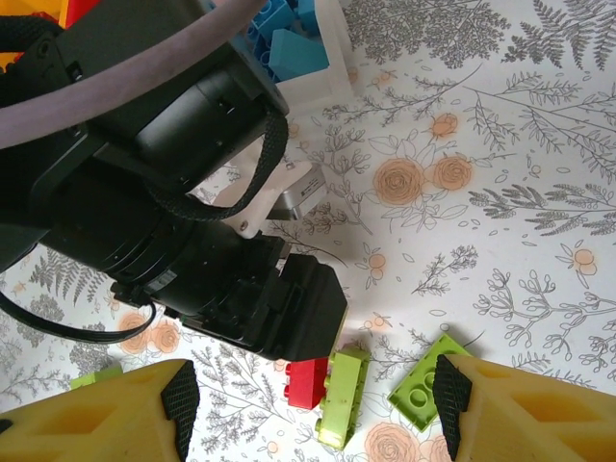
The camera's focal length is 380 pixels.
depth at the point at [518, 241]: 26.4 centimeters
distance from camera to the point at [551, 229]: 25.8 centimeters
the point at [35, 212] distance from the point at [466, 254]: 25.6 centimeters
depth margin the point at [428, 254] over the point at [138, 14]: 16.9 centimeters
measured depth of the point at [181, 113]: 13.0 centimeters
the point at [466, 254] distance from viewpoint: 27.5 centimeters
